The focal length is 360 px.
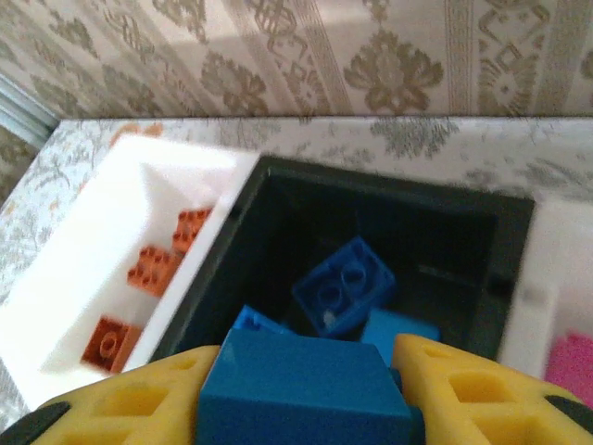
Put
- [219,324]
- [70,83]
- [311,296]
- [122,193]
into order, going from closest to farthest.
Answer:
[219,324]
[311,296]
[122,193]
[70,83]

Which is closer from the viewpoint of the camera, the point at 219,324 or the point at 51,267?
the point at 219,324

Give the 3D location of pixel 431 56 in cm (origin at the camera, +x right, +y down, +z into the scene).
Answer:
(8.3, -10.4, 22.5)

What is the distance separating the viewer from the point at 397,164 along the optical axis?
0.243 metres

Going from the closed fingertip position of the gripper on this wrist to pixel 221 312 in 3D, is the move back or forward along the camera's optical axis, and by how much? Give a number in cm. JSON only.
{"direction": "forward", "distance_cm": 7.2}

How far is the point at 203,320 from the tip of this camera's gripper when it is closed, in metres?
0.078

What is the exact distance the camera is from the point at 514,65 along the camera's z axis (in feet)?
0.692

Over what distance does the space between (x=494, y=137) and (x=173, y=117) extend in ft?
0.986

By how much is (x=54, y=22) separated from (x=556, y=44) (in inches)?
15.47

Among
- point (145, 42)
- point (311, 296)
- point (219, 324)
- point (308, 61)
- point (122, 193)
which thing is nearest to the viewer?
point (219, 324)

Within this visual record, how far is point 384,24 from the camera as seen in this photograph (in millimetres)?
216

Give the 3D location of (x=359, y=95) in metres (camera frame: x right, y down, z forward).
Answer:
(0.046, -0.097, 0.276)

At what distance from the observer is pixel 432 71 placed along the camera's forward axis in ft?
0.769

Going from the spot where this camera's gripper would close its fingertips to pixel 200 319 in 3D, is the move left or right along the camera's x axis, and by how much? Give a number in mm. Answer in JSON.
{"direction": "left", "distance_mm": 44}

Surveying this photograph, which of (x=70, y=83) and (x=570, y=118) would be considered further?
(x=70, y=83)

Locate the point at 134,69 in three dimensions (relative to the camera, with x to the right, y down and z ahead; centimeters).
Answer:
(-15.9, -14.8, 34.6)

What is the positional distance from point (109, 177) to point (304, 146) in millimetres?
139

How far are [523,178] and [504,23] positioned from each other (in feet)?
0.277

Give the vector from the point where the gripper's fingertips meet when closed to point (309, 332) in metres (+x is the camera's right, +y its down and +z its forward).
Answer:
(0.005, 0.026, 0.111)

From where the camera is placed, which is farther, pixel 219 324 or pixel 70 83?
pixel 70 83

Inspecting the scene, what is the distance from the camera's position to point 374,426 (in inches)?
2.36

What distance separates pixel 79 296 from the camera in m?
0.233

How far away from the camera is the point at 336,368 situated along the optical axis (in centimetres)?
7.3

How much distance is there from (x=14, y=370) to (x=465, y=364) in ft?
0.831

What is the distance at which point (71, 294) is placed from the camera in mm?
229

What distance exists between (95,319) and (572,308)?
27.1cm

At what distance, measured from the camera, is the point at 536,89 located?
21.9 centimetres
